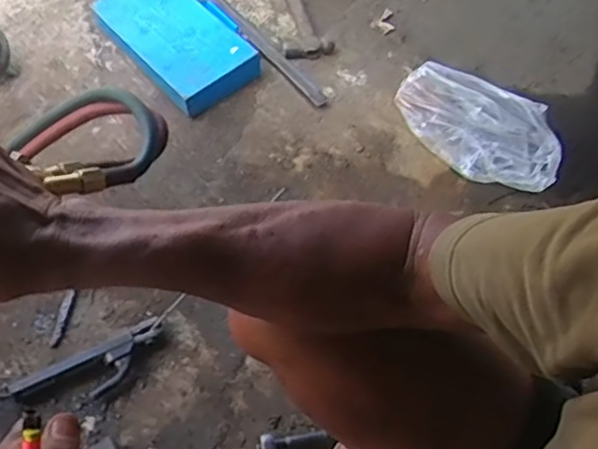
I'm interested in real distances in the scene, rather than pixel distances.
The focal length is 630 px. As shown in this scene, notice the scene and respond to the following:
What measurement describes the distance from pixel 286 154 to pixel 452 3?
407mm

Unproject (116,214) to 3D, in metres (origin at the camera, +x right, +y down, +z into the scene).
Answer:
(-0.111, -0.006, 0.384)

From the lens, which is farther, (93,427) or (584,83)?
(584,83)

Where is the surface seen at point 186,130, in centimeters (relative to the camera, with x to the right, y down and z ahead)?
(-17.4, -14.4, 97.2)

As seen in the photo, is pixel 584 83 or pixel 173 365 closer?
pixel 173 365

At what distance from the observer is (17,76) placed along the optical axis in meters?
1.053

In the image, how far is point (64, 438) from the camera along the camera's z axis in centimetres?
39.2

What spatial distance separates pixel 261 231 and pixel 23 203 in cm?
13.7

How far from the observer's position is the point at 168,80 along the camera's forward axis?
984mm

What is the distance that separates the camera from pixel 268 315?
0.409 metres

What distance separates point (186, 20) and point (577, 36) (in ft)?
2.099

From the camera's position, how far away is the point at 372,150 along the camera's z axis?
0.945 metres

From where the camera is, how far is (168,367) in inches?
31.05

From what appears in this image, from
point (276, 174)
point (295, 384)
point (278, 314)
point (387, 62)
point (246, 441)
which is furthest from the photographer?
point (387, 62)

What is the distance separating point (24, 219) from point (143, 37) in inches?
29.21

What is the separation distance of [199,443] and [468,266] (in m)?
0.508

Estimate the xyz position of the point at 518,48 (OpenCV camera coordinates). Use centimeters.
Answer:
(35.8, -28.7, 102.9)

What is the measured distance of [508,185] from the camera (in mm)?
892

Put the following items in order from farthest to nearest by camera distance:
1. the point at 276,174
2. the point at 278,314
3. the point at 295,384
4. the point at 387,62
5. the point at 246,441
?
the point at 387,62 → the point at 276,174 → the point at 246,441 → the point at 295,384 → the point at 278,314

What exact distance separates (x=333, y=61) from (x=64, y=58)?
17.84 inches

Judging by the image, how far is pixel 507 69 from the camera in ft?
3.334

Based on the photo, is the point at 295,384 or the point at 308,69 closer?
the point at 295,384

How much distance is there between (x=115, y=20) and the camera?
103.9cm
